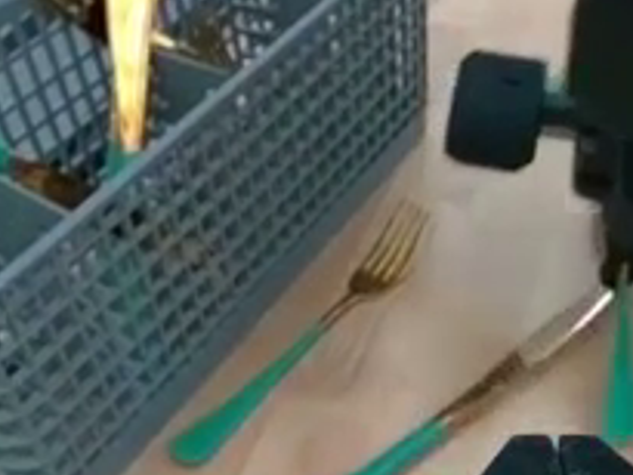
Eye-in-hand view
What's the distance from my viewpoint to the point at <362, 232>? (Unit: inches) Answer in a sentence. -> The camera is separated from the point at <362, 232> by 20.7 inches.
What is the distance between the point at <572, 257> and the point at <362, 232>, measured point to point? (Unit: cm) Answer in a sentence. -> The distance of the point at <572, 257> from the point at <362, 232> is about 10.9 centimeters.
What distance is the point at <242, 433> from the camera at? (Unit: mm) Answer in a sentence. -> From the lens, the point at <242, 433> is about 441 millimeters away.
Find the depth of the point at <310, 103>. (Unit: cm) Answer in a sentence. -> The point at <310, 103> appears at a camera distance of 45.5 centimeters.
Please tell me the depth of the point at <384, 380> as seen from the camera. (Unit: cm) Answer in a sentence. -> The z-distance from the camera to the point at <384, 380> is 45.3 centimeters.
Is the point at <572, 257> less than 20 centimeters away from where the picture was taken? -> No.
